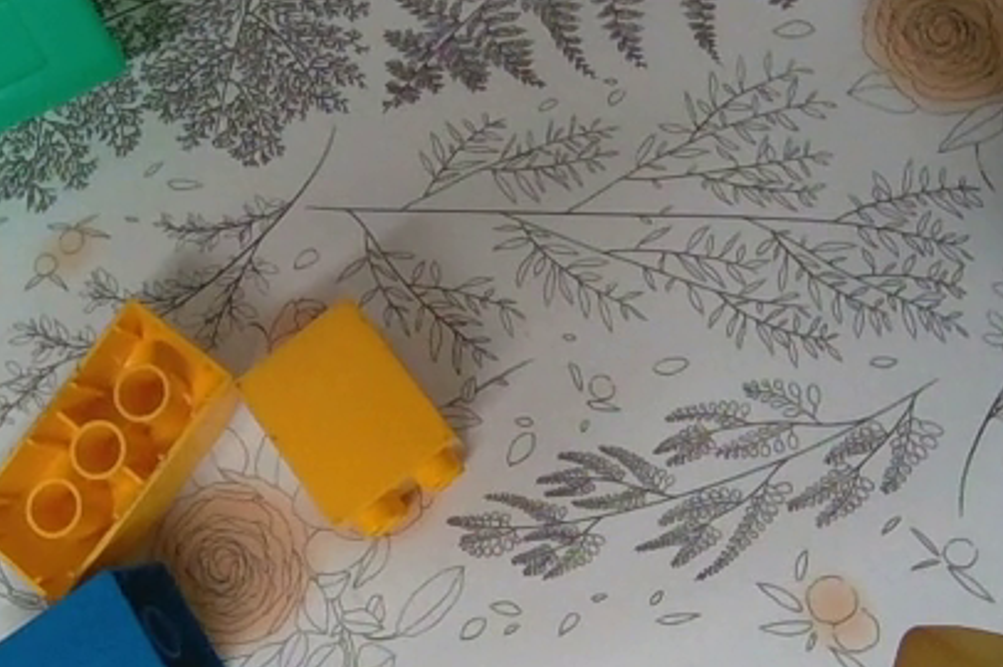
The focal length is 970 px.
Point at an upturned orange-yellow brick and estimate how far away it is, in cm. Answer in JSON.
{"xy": [97, 443], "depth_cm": 22.3}
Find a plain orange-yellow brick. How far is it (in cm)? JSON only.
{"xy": [352, 411], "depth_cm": 20.1}
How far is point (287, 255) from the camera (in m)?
0.243
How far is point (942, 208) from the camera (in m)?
0.224
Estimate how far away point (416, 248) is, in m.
0.239
